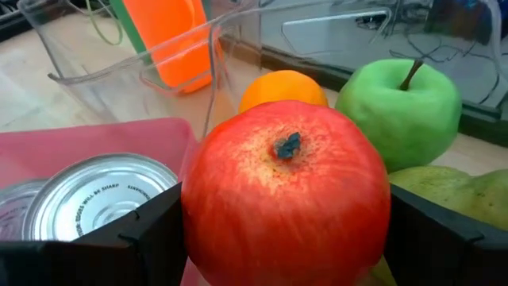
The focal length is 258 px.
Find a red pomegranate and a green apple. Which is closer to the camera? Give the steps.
Red pomegranate: pixel (287, 191), depth ~ 6.7 cm
Green apple: pixel (400, 100), depth ~ 15.0 cm
Depths: 6.7 < 15.0
Closer: red pomegranate
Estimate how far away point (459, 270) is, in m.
0.059
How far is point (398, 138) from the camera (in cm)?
15.2
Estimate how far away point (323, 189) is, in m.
0.067
